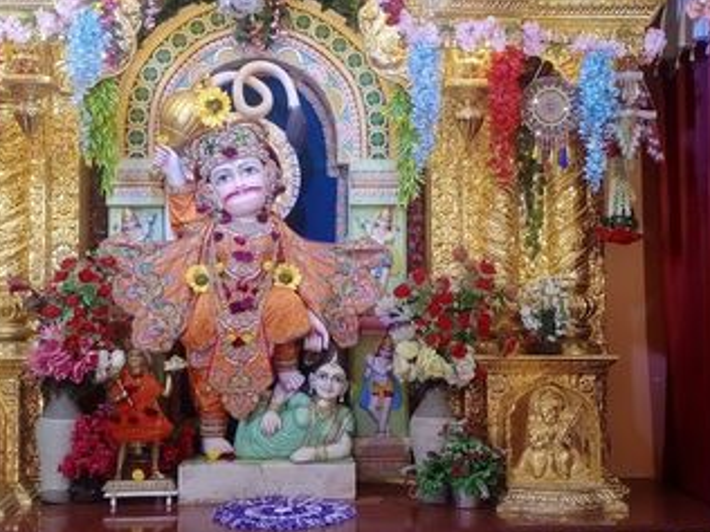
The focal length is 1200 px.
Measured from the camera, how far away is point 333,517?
5.30 m

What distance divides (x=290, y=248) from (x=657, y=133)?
194 centimetres

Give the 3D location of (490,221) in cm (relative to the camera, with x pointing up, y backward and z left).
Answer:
(24, -631, -72)

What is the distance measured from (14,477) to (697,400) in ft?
11.2

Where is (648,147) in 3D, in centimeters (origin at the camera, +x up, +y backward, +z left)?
(57, -575, -140)

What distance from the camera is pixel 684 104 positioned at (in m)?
6.11

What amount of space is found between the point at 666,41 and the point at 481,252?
147 centimetres

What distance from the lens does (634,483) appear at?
653 centimetres

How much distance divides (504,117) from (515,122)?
0.21ft

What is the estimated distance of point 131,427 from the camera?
19.0ft

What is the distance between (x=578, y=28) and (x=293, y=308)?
6.49 ft

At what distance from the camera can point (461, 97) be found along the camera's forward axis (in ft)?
20.3

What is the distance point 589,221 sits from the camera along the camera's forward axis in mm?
6117

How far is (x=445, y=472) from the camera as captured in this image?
18.6ft

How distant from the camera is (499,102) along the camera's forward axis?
19.2 ft

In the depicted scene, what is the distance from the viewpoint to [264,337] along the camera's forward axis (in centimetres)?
596

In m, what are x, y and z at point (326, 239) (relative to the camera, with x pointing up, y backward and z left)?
(0.15, -6.62, 0.16)

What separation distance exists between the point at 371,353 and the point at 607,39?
2.08 m
